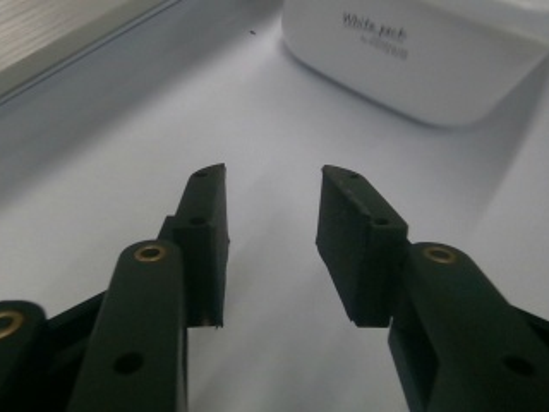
Does the container near (436,59) fall at a range of less than 12 cm from the camera? Yes or no?
Answer:
No.
Who's closer to the camera, the spot at (373,239) or the spot at (349,172)?
Answer:
The spot at (373,239).
Estimate the distance between the camera and the spot at (455,297). No need to be exact.
Answer:
7 cm.
Find the distance between the spot at (165,28) and the camera. No need to be exact.
Answer:
19 cm.
Which is closest to the camera between the spot at (314,294) and the spot at (289,119)?
Answer:
The spot at (314,294).
Find the distance between the spot at (131,266) and the camera. No need to be exact.
Answer:
7 cm.
Between the spot at (349,172) and the spot at (373,239), how far is it? No need to be exact.
Answer:
3 cm.
